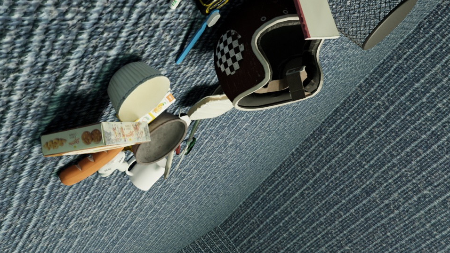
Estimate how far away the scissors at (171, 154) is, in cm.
112.3
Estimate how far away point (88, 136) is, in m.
0.77
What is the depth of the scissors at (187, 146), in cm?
127.8
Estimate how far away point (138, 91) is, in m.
0.76
